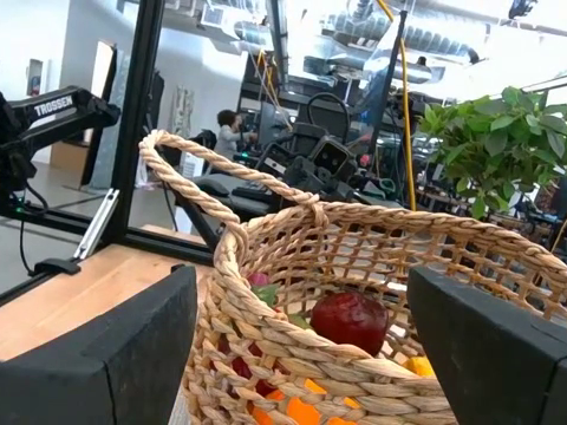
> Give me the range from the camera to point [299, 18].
4.813 m
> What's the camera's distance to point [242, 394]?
0.212 m
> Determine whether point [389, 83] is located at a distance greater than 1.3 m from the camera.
no
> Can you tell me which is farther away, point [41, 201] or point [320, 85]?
point [320, 85]
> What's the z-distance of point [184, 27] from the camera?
4.772 m
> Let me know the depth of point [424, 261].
0.401 m
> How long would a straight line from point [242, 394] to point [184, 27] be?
5.305 m
